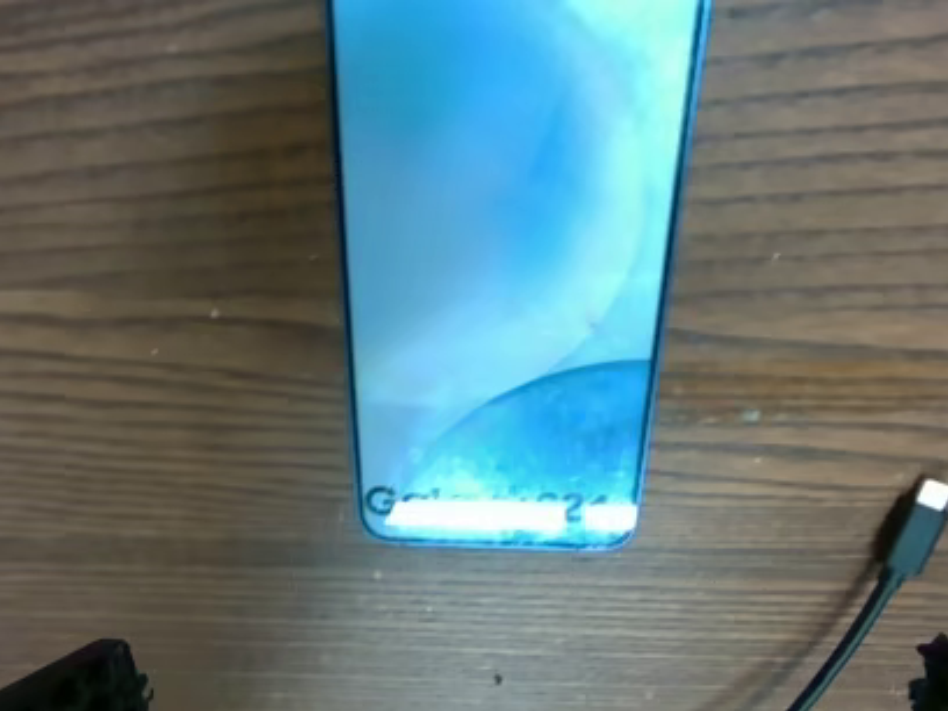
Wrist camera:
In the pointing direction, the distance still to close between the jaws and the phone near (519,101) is 4 inches.
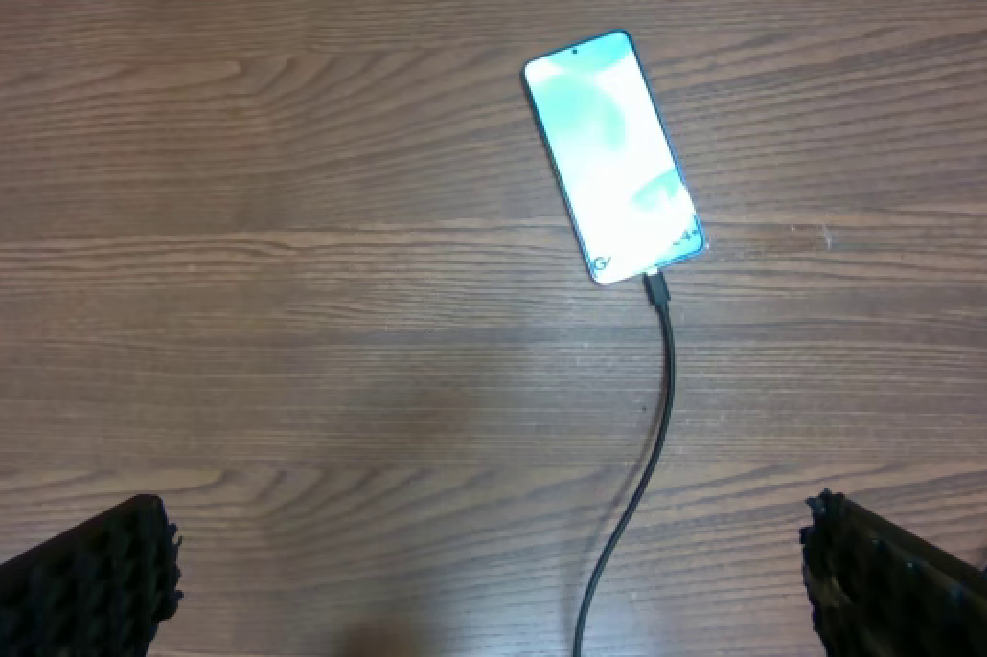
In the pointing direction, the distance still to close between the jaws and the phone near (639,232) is 12 inches.
